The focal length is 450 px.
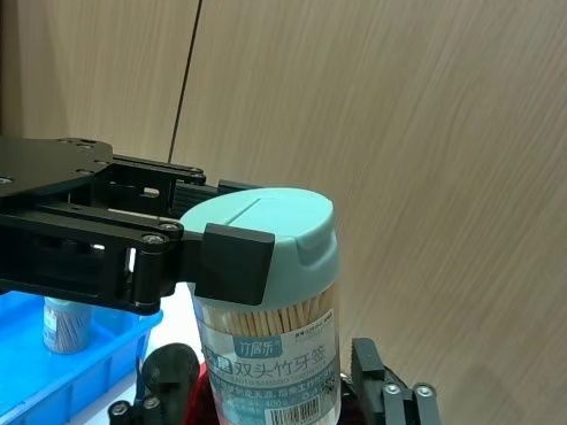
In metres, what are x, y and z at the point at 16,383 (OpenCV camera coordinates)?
(-0.255, 0.163, 0.415)

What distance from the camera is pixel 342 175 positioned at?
0.512 m

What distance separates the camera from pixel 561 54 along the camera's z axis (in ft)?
1.277

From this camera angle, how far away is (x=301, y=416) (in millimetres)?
135

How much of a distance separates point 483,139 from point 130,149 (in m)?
0.470

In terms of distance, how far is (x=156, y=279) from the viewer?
0.104 m

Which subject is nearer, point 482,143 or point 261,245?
point 261,245

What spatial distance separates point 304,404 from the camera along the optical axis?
134 millimetres

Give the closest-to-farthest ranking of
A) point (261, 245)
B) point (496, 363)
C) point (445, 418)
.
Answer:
1. point (261, 245)
2. point (496, 363)
3. point (445, 418)

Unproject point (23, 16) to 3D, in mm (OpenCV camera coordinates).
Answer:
(-412, -311, 694)

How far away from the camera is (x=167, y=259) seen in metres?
0.105

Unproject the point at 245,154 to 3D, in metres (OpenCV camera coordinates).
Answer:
(-0.048, -0.073, 0.566)

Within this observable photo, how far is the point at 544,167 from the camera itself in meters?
0.416

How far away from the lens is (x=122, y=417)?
0.128 m

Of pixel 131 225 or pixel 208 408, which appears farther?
pixel 208 408

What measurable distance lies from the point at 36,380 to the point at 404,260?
0.396m

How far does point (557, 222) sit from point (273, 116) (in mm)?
309

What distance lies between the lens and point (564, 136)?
1.323 feet

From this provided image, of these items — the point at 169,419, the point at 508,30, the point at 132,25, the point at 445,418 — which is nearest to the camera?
the point at 169,419

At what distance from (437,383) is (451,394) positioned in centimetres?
1.8

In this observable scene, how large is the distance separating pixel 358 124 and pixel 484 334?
25.8 centimetres

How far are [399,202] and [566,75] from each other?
18.3cm

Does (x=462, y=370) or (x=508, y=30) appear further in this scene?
(x=462, y=370)
